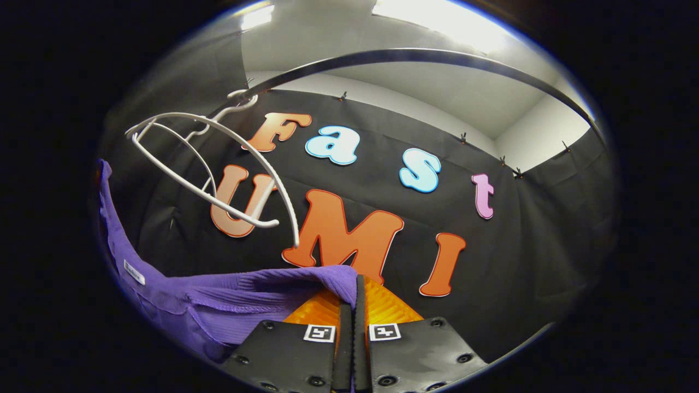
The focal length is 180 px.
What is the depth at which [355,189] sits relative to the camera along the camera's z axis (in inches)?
25.88

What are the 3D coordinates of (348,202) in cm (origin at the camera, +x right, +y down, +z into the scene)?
(-0.6, 0.6, 63.4)

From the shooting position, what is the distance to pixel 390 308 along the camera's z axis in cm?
8.6

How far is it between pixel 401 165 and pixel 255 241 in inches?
27.32

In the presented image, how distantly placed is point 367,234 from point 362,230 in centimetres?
2.4

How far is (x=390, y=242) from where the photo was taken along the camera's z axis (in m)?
0.587

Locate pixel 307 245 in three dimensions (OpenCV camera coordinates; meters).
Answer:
(-0.144, 0.173, 0.566)

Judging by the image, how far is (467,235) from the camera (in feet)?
2.002

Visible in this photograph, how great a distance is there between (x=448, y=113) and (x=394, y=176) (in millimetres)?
1401

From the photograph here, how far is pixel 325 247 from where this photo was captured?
0.569 meters

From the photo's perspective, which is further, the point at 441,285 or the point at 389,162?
the point at 389,162

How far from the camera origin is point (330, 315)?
0.265 ft

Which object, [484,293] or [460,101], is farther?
[460,101]

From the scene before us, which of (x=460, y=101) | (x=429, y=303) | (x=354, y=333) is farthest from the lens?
(x=460, y=101)

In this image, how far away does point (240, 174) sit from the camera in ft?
2.115

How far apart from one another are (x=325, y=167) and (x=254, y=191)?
30.9 cm

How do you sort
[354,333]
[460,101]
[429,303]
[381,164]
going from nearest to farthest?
[354,333], [429,303], [381,164], [460,101]

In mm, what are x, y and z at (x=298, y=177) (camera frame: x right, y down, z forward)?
(-199, -104, 655)

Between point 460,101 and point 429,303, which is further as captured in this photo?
point 460,101

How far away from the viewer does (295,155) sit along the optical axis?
689mm

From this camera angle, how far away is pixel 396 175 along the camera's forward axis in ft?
2.285

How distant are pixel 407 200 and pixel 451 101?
1.431 meters

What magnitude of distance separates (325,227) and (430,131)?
31.18 inches
